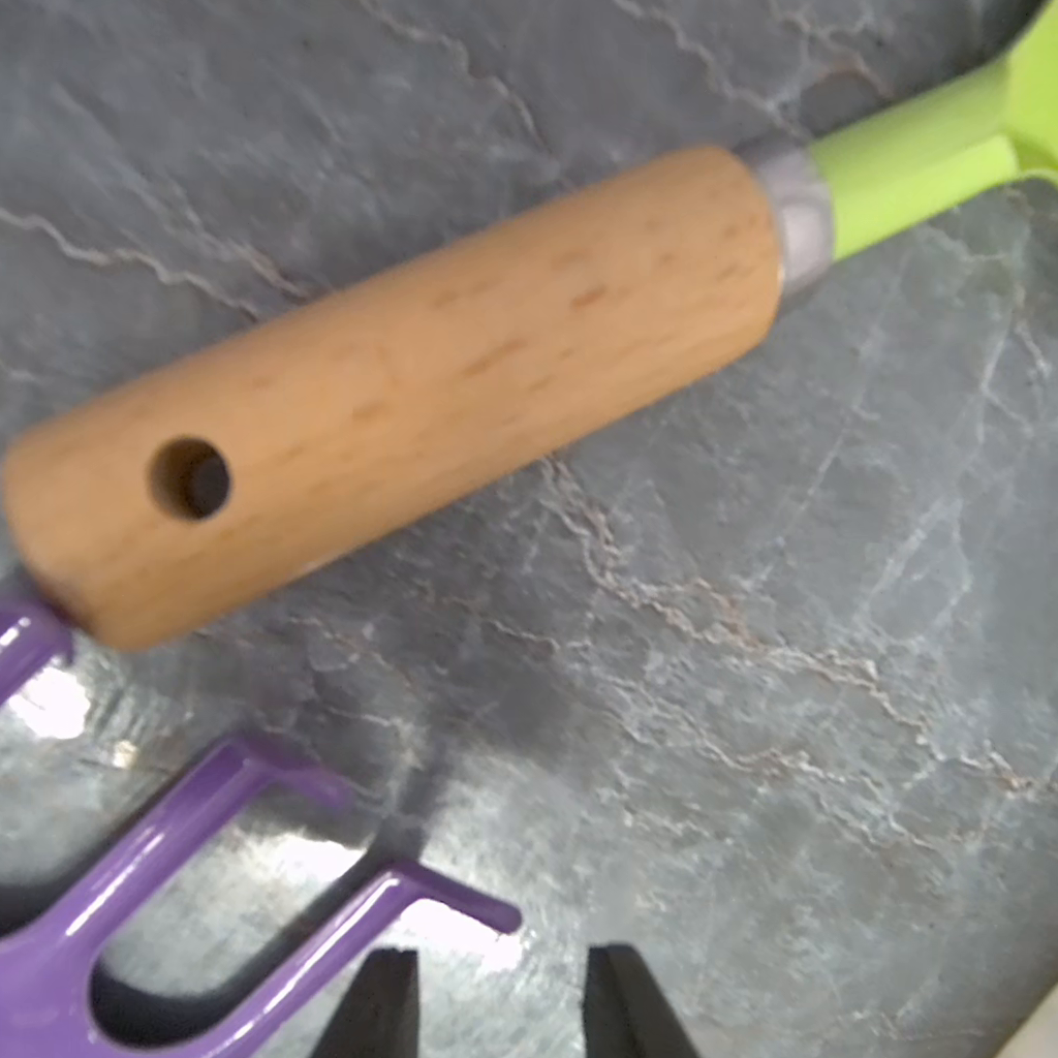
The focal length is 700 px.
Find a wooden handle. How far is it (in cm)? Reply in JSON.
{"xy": [195, 488], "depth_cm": 6.7}
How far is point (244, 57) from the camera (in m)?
0.073
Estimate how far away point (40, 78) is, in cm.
7.0
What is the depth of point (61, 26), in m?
0.069
